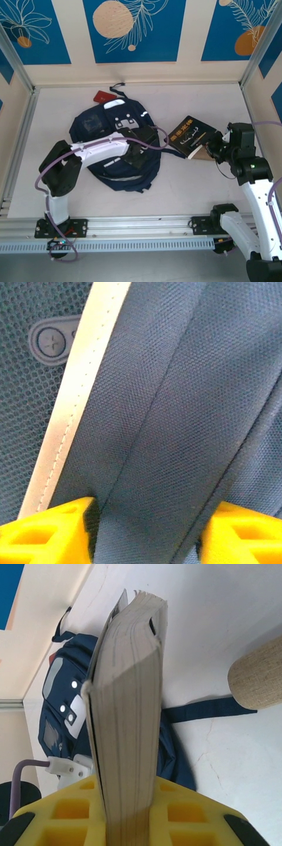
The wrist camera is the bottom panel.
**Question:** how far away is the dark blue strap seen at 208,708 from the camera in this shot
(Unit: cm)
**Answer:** 32

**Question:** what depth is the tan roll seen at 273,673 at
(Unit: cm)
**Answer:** 23

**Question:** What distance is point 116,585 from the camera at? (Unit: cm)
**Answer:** 46

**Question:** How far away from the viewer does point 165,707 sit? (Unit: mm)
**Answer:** 372

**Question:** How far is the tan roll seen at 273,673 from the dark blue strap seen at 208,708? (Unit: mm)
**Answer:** 98

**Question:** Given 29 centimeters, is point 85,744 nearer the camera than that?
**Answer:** No.

